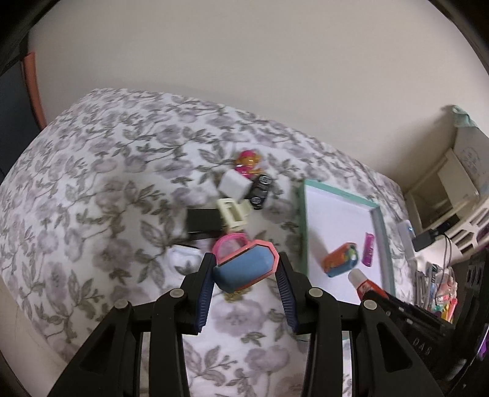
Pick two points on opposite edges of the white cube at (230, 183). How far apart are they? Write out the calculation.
Actual size ≈ 4.9 cm
Opposite edges: (221, 177), (246, 193)
Size in the image = √((246 − 221)² + (193 − 177)²) = 30 px
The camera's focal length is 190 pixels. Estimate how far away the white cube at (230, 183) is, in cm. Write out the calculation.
Depth = focal length × actual size / size in the image = 190 × 4.9 / 30 = 31.0 cm
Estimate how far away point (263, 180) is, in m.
0.33
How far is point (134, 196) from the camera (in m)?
0.28
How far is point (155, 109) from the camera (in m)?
0.42
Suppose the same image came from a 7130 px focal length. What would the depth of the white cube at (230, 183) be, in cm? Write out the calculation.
Depth = focal length × actual size / size in the image = 7130 × 4.9 / 30 = 1164.6 cm
